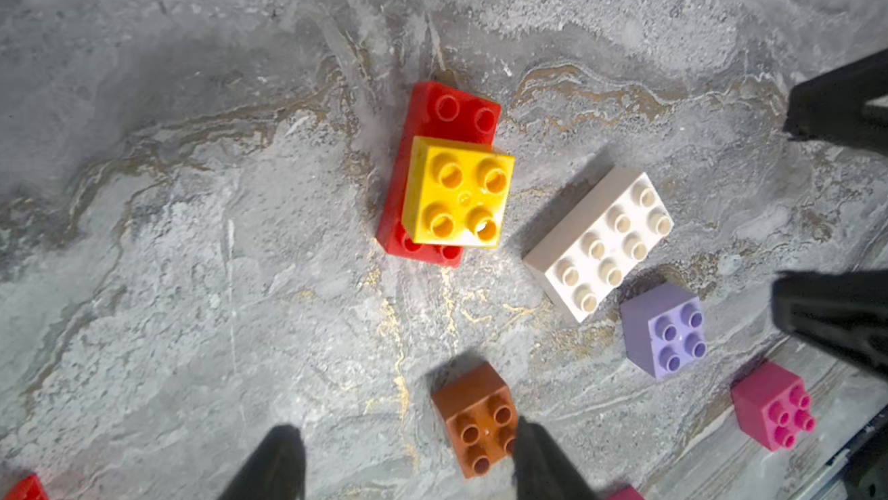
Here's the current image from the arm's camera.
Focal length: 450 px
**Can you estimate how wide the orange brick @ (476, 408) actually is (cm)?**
Roughly 3.1 cm

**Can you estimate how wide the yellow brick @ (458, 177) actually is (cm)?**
Roughly 3.5 cm

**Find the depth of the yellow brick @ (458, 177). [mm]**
Roughly 153 mm

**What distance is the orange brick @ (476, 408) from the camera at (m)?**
Roughly 0.197 m

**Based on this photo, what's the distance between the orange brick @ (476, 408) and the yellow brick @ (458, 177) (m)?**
Roughly 0.103 m

